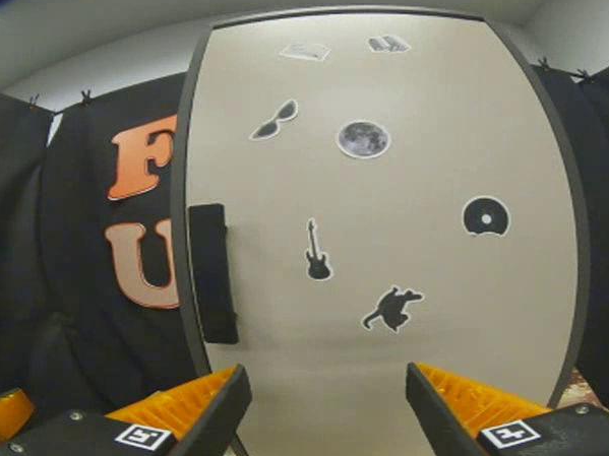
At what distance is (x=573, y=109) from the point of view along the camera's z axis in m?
0.805

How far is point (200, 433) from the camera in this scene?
8.3 centimetres

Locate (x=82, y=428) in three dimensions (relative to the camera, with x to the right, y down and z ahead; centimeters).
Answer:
(-7.3, 7.0, 6.5)

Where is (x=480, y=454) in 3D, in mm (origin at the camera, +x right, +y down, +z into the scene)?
(49, 72, 60)

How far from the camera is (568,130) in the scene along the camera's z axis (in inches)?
31.53

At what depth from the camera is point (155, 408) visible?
95 mm

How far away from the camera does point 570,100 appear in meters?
0.815

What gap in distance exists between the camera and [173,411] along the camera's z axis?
0.319 ft

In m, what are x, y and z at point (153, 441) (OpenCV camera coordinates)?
(-0.046, 0.069, 0.067)

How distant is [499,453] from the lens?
0.054 meters

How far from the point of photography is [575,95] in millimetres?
808

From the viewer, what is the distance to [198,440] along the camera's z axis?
0.080 m
